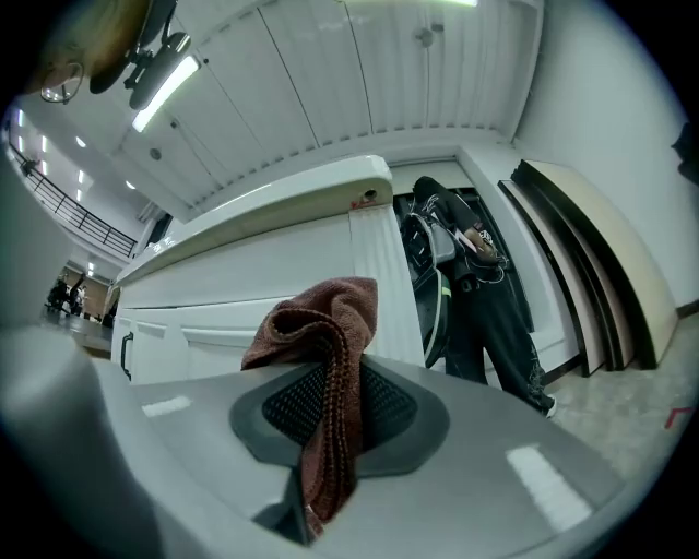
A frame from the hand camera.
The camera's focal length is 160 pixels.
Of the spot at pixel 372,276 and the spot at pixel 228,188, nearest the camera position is the spot at pixel 372,276.
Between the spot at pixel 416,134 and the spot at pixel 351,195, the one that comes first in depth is the spot at pixel 351,195.
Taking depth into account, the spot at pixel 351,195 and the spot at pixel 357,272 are eight centimetres apart.
